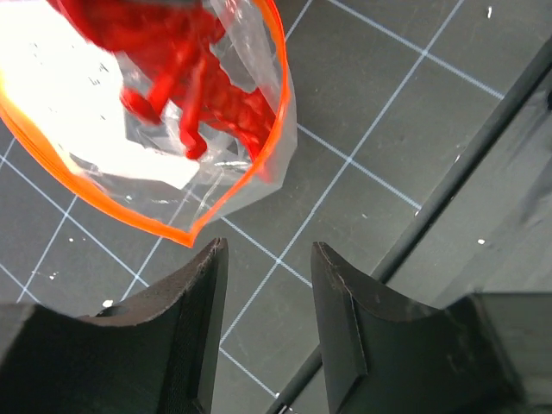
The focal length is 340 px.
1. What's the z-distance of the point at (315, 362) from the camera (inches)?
About 11.8 inches.
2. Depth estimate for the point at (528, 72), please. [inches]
About 10.1 inches.
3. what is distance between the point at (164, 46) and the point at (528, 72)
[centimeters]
About 26.8 centimeters.
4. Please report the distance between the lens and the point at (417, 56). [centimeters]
About 27.5 centimeters.
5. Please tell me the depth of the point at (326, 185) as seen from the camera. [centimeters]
About 29.5 centimeters.
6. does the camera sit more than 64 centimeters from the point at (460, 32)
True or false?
False.
